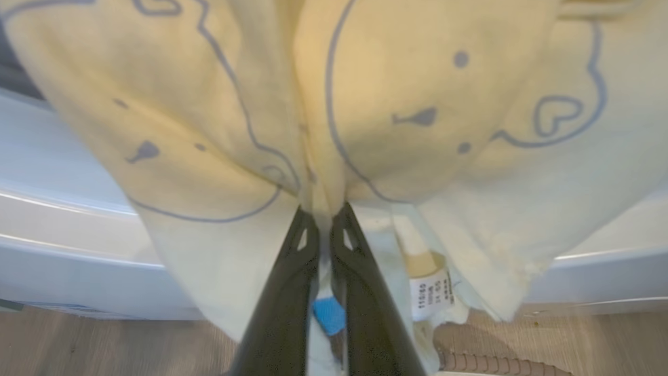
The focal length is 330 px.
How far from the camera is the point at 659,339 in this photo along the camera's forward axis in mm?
348

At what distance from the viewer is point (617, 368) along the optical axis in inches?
13.33

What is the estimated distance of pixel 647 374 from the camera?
335 millimetres

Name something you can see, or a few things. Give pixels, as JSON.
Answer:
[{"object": "clothes", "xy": [409, 95]}]

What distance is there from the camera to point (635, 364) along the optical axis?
33.9 cm

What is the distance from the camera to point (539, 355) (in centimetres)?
34.9

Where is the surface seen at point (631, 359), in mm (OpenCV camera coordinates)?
(308, 178, 341)

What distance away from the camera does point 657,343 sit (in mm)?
346

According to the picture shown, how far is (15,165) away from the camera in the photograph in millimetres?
119

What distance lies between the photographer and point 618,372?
1.104ft
